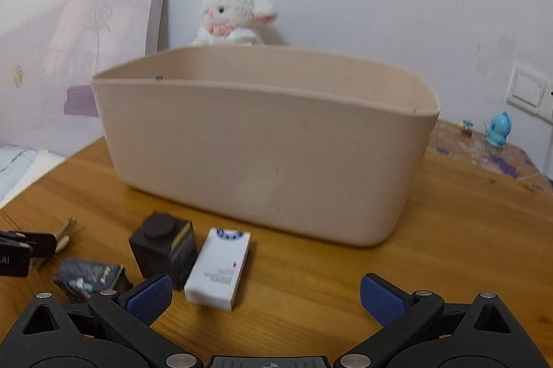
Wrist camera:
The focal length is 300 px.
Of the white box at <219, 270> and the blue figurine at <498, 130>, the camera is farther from the blue figurine.
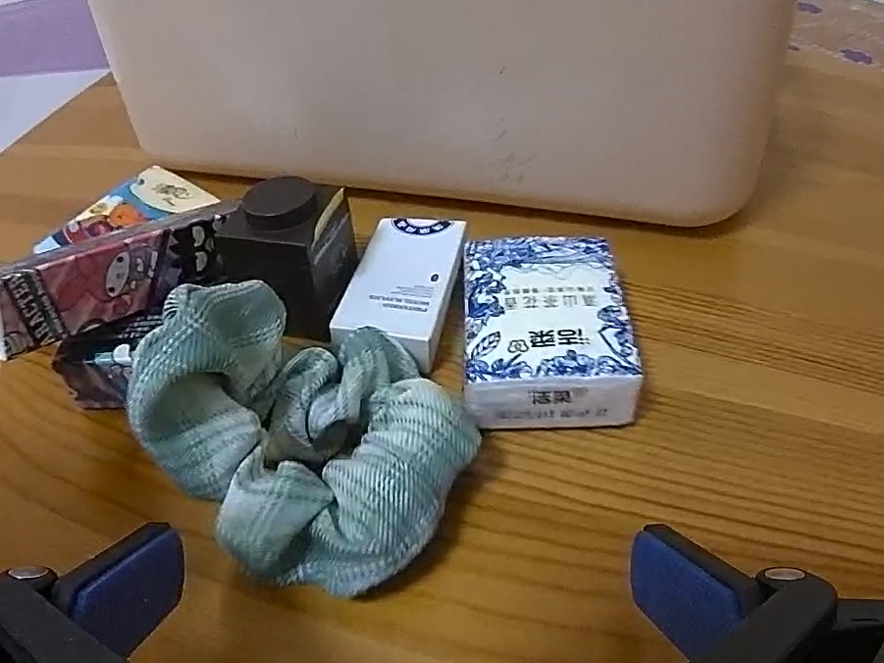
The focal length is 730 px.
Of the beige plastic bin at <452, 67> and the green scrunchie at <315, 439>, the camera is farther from the beige plastic bin.
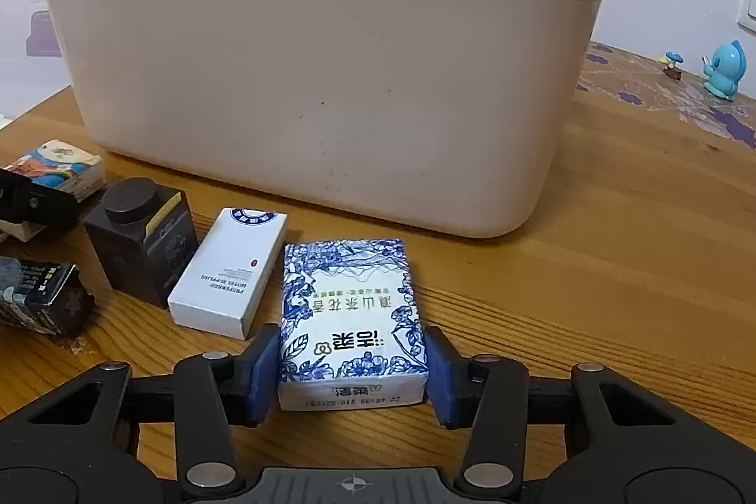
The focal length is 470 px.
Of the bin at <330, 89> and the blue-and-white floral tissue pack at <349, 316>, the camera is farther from the bin.
